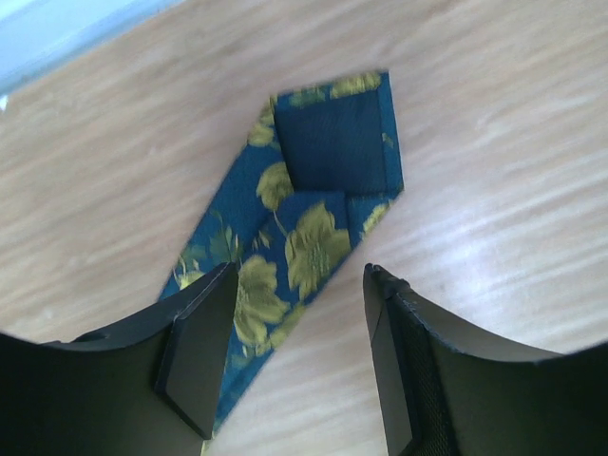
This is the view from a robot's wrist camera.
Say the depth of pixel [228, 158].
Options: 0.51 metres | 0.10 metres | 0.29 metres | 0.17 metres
0.17 metres
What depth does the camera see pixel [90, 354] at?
0.05 metres
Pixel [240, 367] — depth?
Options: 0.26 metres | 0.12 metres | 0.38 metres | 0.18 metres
0.18 metres
